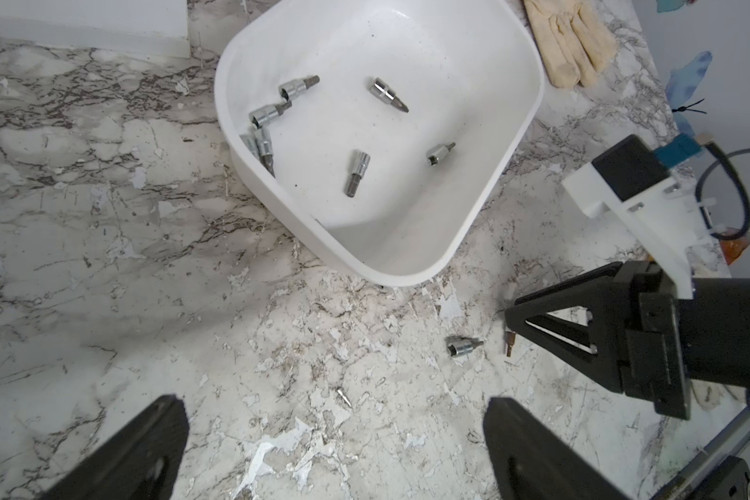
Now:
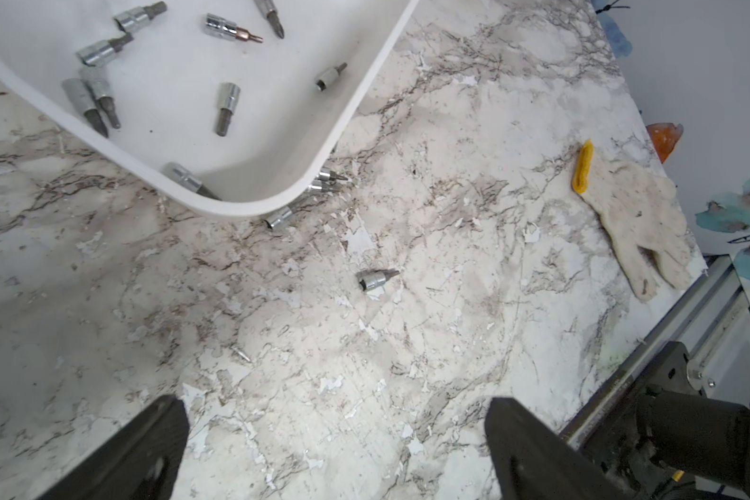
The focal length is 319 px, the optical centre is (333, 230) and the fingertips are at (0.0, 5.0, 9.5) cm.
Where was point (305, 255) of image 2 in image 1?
[404, 313]
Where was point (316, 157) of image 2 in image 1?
[451, 241]
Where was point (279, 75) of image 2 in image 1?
[399, 147]
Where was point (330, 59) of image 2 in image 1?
[440, 137]
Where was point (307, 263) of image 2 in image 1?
[405, 321]
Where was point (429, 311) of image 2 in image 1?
[505, 384]
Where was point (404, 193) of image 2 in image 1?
[492, 267]
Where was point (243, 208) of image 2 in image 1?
[394, 280]
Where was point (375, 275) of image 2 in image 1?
[463, 343]
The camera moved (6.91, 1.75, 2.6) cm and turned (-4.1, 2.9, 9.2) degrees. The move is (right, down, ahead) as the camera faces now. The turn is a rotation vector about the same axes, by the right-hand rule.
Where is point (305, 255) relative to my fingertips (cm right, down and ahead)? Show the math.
In image 1: (404, 313)
Lens distortion: small
Corrected for the turn = (404, 313) rotated by (4.1, -2.9, -9.2) degrees = (397, 278)
Disparity in x = 397 - 305 = 92 px
Pixels from centre = 397 - 333 = 64 px
Depth = (focal length * move right - pixels from centre * move ahead) / disparity = (319 * 6.91 - 64 * 2.6) / 92 = (2204.29 - 166.4) / 92 = 2037.89 / 92 = 22.2 cm
Right of the camera = (x - centre x) * depth / focal length = (305 - 333) * 22.2 / 319 = -1.9 cm
Down from the camera = (y - centre y) * depth / focal length = (255 - 230) * 22.2 / 319 = 1.7 cm
From the fingertips = (right, down, depth) - fingertips = (-1.9, 1.7, 22.2) - (0.0, 5.0, 9.5) = (-1.9, -3.3, 12.7) cm
Between the fingers? no
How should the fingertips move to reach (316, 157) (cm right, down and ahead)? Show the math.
In image 1: (451, 241)
Lens distortion: small
Corrected for the turn = (451, 241) rotated by (4.1, -2.9, -9.2) degrees = (432, 201)
Disparity in x = 432 - 316 = 116 px
Pixels from centre = 432 - 333 = 99 px
Depth = (focal length * move right - pixels from centre * move ahead) / disparity = (319 * 6.91 - 99 * 2.6) / 116 = (2204.29 - 257.4) / 116 = 1946.89 / 116 = 16.8 cm
Right of the camera: about -0.9 cm
Down from the camera: about -3.6 cm
From the fingertips = (right, down, depth) - fingertips = (-0.9, -3.6, 16.8) - (0.0, 5.0, 9.5) = (-0.9, -8.6, 7.3) cm
Between the fingers? no
